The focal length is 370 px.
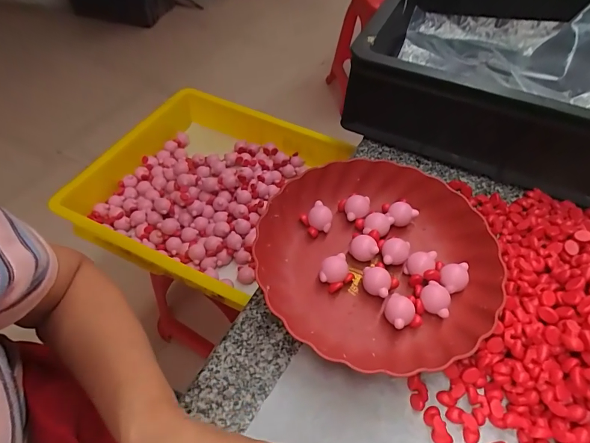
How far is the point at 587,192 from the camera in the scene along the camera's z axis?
0.47 m

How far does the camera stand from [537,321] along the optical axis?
1.130ft

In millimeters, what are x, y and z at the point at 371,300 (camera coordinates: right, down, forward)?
(81, 83, 398)

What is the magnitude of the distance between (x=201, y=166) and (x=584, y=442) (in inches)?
29.45

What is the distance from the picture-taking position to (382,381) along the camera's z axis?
13.73 inches

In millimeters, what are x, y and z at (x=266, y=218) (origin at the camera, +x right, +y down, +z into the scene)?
(-31, -4, 406)

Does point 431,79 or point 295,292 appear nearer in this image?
point 295,292

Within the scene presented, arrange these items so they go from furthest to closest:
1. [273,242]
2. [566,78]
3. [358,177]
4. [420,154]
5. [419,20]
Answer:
1. [419,20]
2. [566,78]
3. [420,154]
4. [358,177]
5. [273,242]

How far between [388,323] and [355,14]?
1717 mm

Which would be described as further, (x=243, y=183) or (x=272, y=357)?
(x=243, y=183)

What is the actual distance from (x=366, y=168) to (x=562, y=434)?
1.025ft

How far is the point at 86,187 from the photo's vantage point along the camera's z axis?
0.73 meters

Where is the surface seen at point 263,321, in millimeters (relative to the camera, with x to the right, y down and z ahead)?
(-32, 101, 379)

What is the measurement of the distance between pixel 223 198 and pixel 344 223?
36.5 centimetres

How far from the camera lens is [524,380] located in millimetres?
323

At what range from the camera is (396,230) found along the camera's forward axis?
0.45 meters

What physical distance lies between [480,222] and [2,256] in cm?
41.7

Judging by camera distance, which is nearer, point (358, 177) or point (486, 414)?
point (486, 414)

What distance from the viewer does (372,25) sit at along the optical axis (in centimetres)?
50.4

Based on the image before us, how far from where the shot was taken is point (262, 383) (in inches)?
13.51

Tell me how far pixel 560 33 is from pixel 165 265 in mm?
780

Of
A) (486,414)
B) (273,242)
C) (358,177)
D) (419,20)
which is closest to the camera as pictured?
(486,414)

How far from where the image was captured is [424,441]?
32.2 cm
